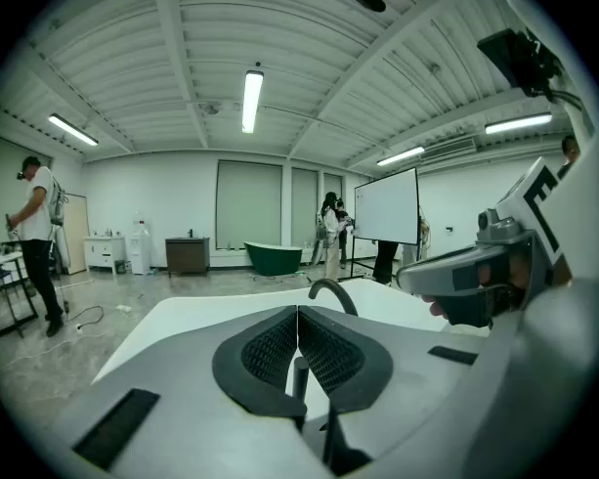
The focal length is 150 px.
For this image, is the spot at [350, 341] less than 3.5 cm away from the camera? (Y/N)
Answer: N
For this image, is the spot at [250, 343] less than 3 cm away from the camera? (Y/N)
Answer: N
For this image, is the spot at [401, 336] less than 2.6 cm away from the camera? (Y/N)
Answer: N
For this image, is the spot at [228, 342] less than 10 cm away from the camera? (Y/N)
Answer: Y
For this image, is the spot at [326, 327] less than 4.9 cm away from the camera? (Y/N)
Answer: N
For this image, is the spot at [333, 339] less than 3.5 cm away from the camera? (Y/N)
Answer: N
